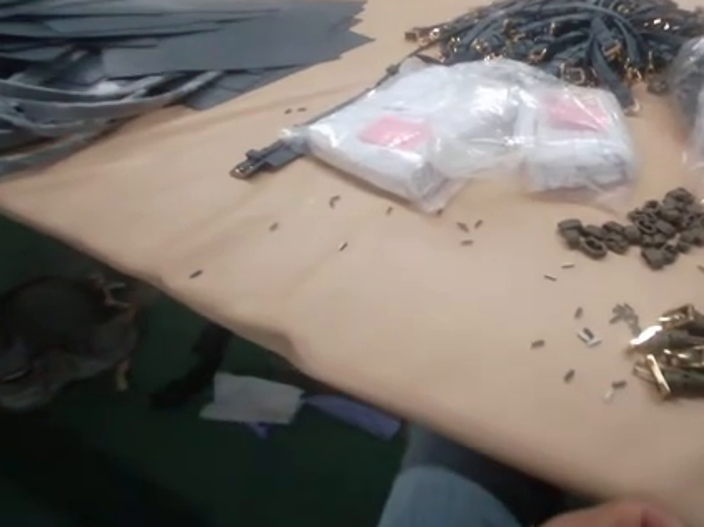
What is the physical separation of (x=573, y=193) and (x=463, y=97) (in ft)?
0.540

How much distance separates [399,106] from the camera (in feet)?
1.685

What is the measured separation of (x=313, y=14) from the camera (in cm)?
78.3

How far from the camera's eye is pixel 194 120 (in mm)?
660

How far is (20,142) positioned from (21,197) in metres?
0.090

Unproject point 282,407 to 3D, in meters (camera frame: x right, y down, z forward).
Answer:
(-0.109, 0.345, 1.183)

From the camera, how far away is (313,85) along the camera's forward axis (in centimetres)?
68.1

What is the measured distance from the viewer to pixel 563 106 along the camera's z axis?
1.414 feet

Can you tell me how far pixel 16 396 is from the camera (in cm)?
139.0

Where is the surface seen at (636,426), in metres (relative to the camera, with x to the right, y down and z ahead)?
(0.170, 0.129, 0.317)

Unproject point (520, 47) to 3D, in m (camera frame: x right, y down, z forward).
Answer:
(0.180, -0.320, 0.520)

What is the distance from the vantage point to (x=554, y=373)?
1.152 feet

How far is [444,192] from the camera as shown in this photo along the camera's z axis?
469 millimetres

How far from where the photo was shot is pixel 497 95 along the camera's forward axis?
1.475ft

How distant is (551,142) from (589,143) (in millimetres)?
35
